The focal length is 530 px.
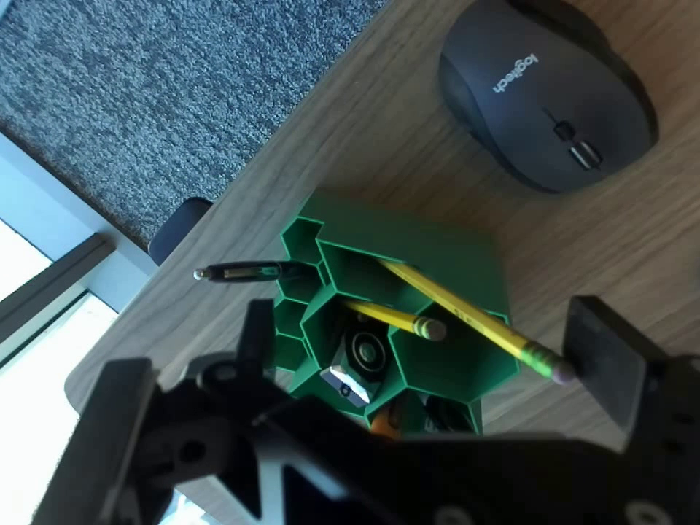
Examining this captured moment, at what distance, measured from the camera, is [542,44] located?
0.730ft

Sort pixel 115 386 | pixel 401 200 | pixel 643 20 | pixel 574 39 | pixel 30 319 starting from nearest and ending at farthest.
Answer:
pixel 115 386, pixel 574 39, pixel 643 20, pixel 401 200, pixel 30 319

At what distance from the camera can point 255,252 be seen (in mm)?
336

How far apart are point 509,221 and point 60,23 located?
109.3cm

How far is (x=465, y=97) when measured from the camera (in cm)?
24.6

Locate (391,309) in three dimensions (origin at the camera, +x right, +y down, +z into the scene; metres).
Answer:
(0.018, 0.021, 0.237)

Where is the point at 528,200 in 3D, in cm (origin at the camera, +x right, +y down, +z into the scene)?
(9.4, -3.3, 28.7)

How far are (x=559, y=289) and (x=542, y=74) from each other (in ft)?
0.424

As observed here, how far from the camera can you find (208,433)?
0.110 m

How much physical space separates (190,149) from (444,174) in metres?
0.916

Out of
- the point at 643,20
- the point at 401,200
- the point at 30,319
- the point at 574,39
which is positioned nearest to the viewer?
the point at 574,39

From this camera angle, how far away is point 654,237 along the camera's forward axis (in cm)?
28.4

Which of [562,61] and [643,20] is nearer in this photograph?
[562,61]

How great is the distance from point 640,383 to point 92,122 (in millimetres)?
1204

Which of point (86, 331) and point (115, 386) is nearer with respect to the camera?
point (115, 386)

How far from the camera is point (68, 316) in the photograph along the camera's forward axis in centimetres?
125.3

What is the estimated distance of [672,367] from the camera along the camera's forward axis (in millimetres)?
119

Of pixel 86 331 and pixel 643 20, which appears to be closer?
pixel 643 20

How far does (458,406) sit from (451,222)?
0.328ft

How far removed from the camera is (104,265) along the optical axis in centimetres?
124.5

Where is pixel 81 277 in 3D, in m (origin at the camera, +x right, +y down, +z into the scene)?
(-0.581, 0.032, 1.131)

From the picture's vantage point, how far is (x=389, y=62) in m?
0.270

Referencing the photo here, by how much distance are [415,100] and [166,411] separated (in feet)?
0.706
